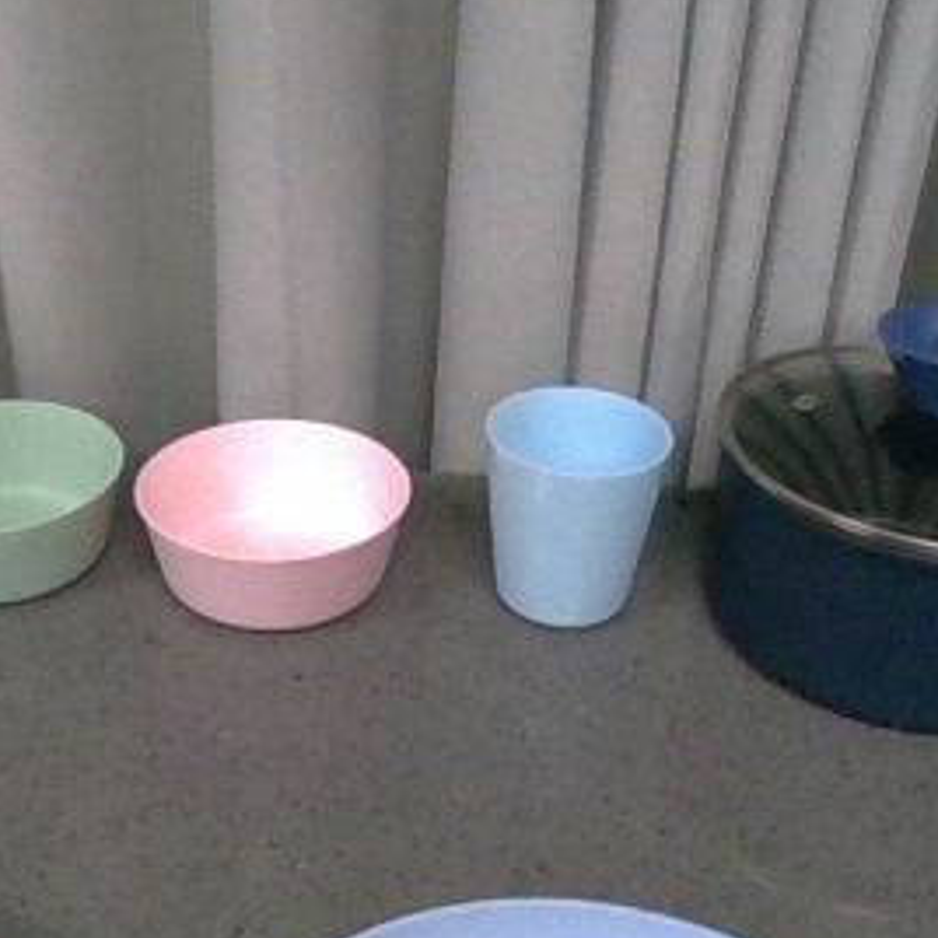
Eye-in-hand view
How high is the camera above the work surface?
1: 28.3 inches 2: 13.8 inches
2

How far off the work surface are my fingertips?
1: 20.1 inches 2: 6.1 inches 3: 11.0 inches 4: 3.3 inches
3

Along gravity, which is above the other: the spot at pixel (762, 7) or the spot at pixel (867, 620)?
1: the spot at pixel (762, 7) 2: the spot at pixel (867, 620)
1

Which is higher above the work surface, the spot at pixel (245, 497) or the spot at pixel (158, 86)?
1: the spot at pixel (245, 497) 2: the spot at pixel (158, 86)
2

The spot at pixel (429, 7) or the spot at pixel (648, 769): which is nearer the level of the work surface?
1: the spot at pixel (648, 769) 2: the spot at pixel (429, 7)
1

